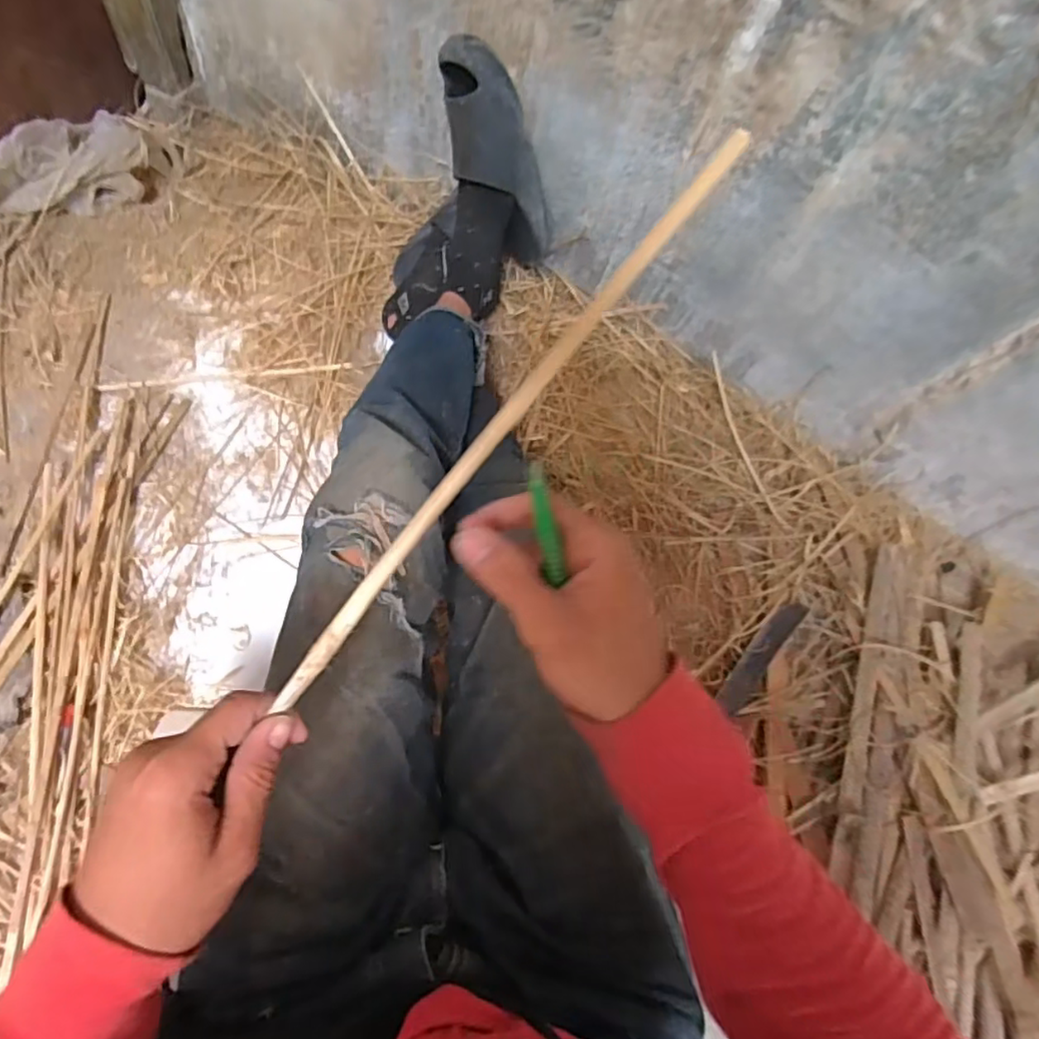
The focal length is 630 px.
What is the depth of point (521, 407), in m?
0.315
